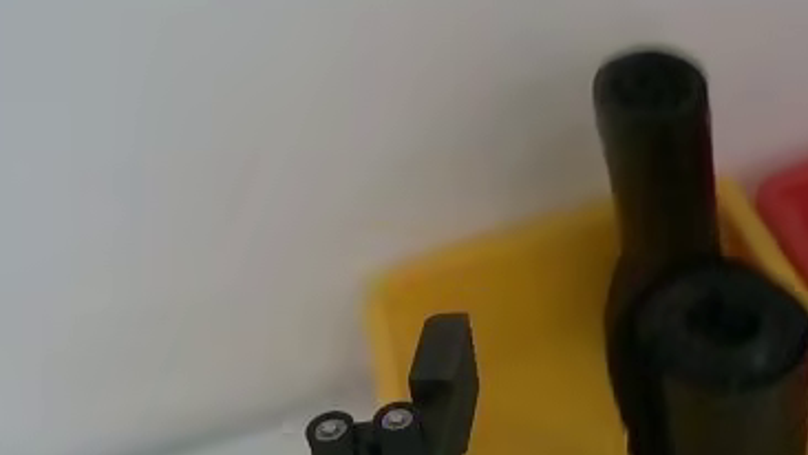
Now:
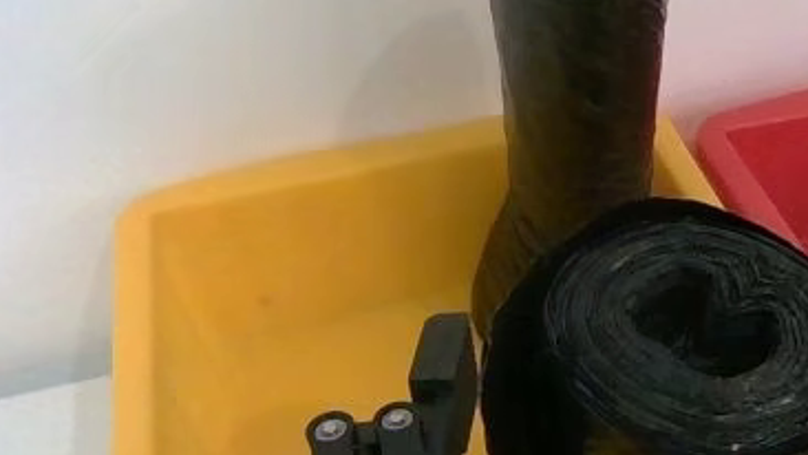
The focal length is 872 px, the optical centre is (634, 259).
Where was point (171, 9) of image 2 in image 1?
[391, 153]
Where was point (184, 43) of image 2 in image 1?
[399, 173]
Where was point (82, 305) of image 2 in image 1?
[335, 355]
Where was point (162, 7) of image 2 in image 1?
[386, 153]
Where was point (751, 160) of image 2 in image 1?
[800, 208]
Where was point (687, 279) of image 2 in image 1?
[714, 301]
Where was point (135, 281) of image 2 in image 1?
[379, 334]
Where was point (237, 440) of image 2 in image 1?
hidden
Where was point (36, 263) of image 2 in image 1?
[308, 328]
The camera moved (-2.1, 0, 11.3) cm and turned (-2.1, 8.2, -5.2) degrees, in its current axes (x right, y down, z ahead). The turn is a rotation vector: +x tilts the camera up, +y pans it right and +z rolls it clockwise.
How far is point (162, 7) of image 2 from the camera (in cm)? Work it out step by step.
Same point in image 1: (386, 153)
Lens distortion: small
With the camera's turn undone = (386, 153) rotated by (2.1, -8.2, 5.2) degrees = (256, 85)
Parallax in x = 256 - 162 = 94 px
Pixels from centre = 256 - 634 = -378 px
Depth = (focal length · move right - pixels from centre · move ahead) / parallax = (872 · (-2.1) - (-378) · 11.3) / 94 = (-1831.2 - (-4271.4)) / 94 = 2440.2 / 94 = 26.0 cm
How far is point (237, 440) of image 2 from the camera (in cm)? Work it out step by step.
Same point in image 1: hidden, so can't triangulate
Depth by eye ≈ 28.7 cm
